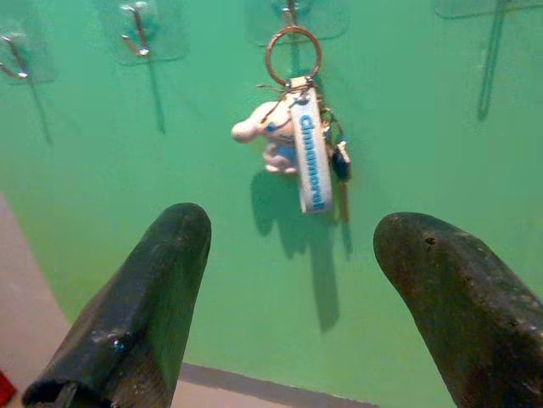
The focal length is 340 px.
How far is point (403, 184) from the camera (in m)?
0.177
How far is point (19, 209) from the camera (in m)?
0.302
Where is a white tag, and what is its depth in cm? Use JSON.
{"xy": [314, 167], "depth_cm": 15.5}
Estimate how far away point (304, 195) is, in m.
0.156
